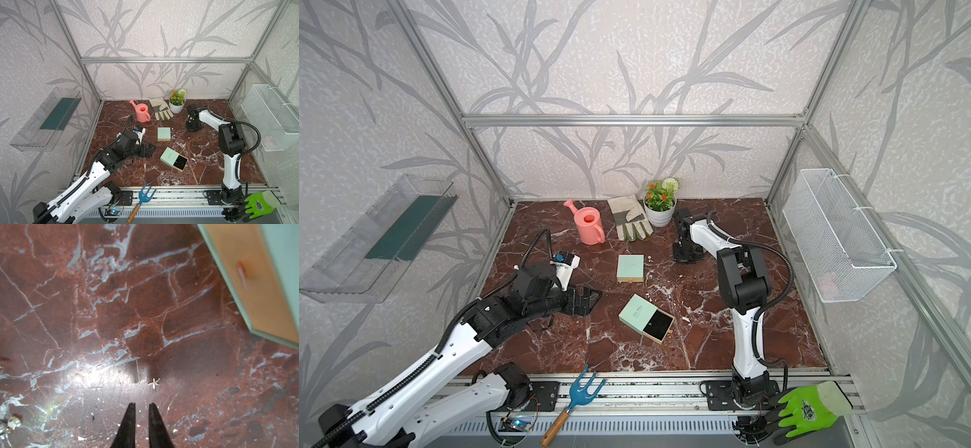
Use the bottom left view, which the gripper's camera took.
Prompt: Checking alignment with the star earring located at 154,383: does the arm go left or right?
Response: right

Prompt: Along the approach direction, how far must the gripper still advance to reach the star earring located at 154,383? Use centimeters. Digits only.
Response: 2.0

